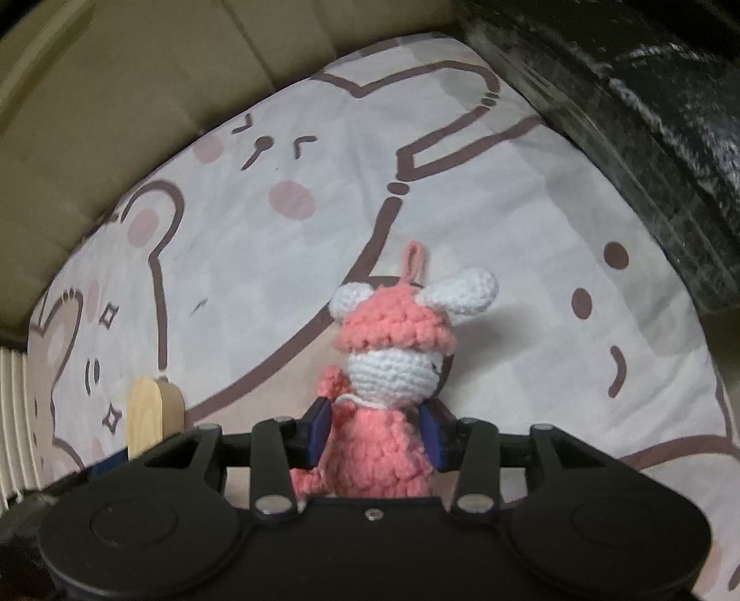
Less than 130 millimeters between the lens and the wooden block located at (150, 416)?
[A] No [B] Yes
A
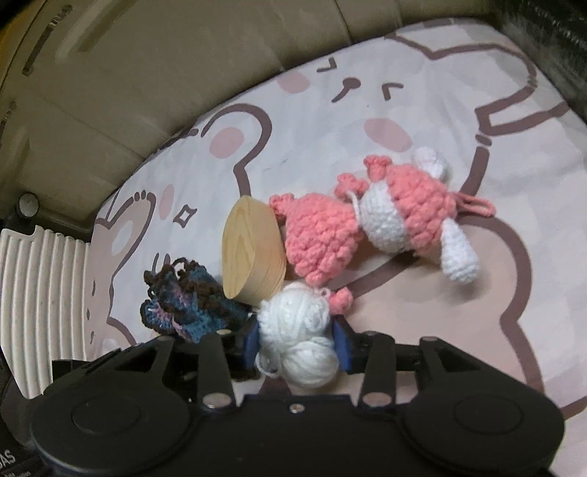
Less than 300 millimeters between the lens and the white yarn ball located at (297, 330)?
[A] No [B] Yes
B
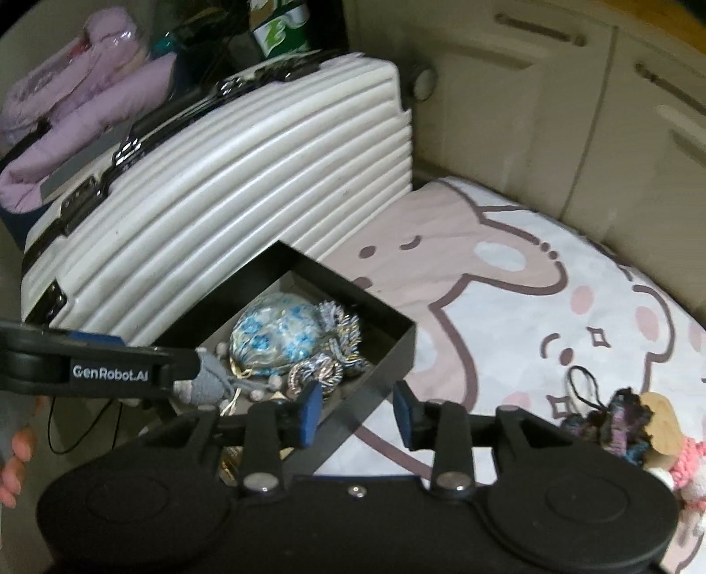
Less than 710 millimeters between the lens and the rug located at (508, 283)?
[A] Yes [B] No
A
